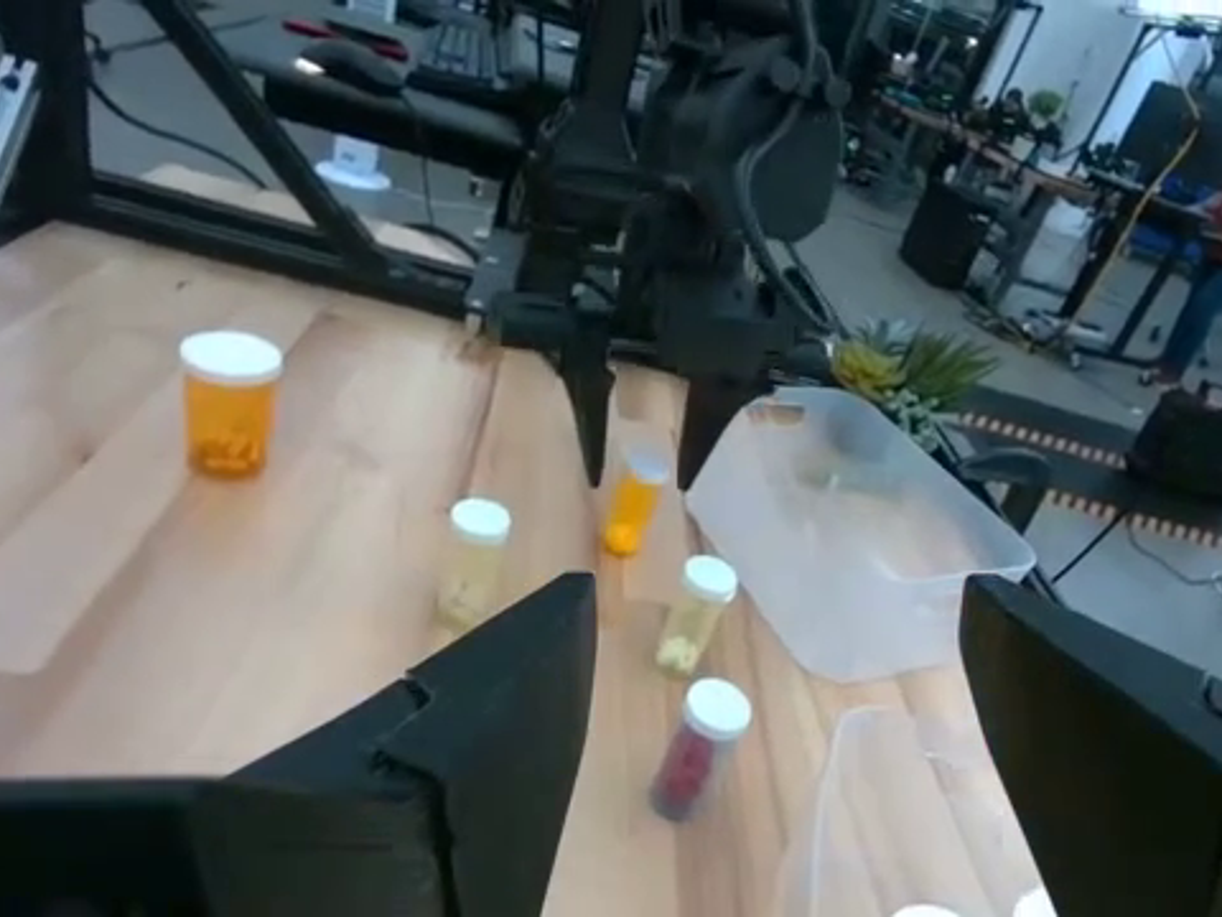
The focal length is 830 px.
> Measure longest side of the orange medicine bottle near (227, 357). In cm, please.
Around 7.5 centimeters, longest side.
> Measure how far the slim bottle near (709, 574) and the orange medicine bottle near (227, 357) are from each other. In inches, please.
About 10.2 inches.
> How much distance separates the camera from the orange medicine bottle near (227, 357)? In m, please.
0.403 meters or so.
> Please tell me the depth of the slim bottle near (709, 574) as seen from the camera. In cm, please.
Estimated at 39.2 centimeters.
